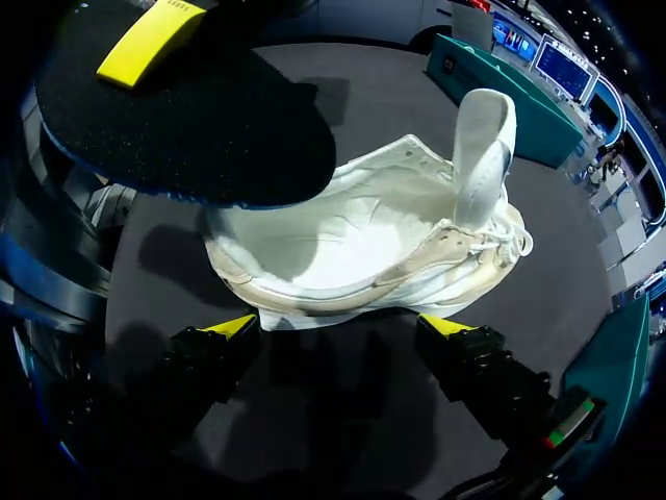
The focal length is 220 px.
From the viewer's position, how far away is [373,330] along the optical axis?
179mm

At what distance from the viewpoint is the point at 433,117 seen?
33.7cm

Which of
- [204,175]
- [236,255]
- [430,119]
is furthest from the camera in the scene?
[430,119]

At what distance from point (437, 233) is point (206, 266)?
206mm

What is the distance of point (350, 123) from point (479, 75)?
12.25 inches

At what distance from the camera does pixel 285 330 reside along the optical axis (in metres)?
0.174

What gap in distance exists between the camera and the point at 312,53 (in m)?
0.485

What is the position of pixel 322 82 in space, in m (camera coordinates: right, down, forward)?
(-0.032, -0.323, 0.372)

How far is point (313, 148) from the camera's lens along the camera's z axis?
7.9 cm

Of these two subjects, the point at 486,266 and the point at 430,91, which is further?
the point at 430,91

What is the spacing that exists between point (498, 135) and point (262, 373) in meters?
0.220

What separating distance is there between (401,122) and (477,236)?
285 mm

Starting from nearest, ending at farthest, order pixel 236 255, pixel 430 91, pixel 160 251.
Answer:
pixel 236 255, pixel 160 251, pixel 430 91

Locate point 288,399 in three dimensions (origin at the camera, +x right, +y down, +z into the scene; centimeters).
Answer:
(-4.1, 13.4, 14.7)

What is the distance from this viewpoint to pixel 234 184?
0.060m

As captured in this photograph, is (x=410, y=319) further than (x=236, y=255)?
Yes

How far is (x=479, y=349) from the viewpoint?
2.39 inches

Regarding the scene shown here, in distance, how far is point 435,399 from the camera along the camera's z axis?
0.148 m

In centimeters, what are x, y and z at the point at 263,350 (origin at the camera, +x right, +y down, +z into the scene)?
(-6.4, 9.5, 16.5)

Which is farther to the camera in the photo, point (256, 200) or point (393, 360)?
point (393, 360)

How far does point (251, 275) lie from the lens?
97 millimetres

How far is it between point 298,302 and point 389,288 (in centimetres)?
4.7

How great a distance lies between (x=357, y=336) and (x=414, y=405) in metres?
0.088
